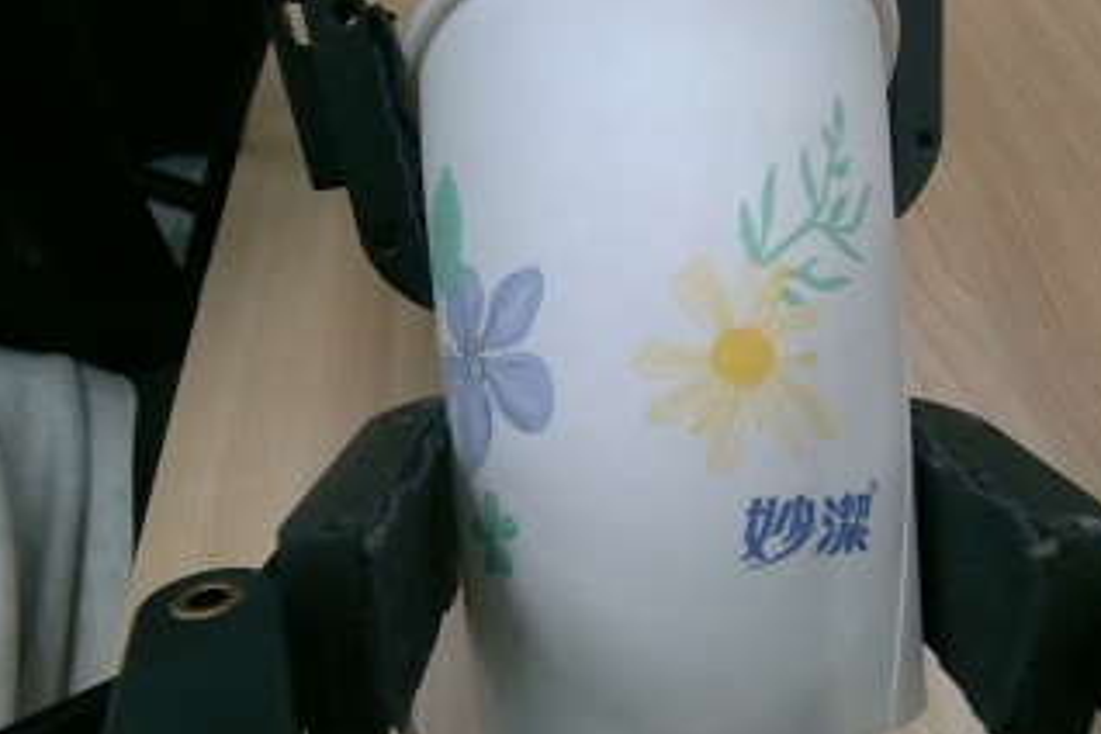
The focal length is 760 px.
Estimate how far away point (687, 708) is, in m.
0.075
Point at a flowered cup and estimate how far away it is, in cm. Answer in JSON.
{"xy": [656, 129], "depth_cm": 7.4}
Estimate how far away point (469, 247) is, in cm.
8.2
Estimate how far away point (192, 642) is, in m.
0.062
